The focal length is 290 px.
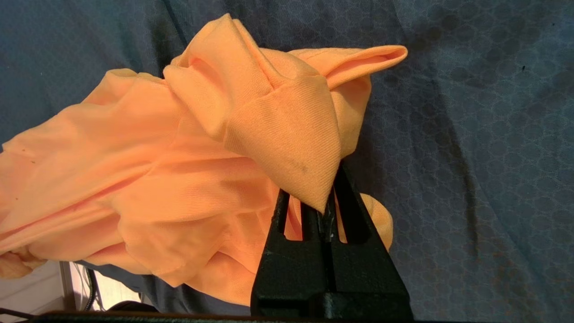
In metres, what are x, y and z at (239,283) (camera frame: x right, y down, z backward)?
(-0.030, 0.073, -0.178)

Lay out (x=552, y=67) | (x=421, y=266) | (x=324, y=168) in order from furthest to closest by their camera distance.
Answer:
1. (x=421, y=266)
2. (x=552, y=67)
3. (x=324, y=168)

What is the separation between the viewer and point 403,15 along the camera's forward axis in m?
0.17

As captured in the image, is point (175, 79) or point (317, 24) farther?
point (317, 24)

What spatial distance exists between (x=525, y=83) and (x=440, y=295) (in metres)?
0.14

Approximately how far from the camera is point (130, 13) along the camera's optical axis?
24.5cm

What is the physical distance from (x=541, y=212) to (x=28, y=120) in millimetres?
501

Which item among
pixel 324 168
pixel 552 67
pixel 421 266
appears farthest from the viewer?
pixel 421 266

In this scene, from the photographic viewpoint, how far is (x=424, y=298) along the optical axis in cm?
20.6

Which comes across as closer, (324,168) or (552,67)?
(324,168)

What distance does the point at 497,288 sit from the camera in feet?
0.60

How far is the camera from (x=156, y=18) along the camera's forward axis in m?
0.24

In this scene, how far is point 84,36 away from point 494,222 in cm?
37.2

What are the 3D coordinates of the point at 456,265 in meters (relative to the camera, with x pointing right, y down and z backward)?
(0.112, 0.067, -0.190)

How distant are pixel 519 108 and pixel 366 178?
0.10 m

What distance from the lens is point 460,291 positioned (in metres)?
0.19

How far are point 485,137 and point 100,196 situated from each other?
0.800 feet

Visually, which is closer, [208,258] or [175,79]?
[175,79]

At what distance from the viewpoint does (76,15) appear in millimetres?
274

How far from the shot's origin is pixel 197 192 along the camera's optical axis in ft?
0.48

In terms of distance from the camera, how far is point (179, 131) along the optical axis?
0.15 m

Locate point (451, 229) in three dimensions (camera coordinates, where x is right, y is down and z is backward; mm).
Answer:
(107, 42, -187)

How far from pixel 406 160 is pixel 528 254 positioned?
0.291 ft
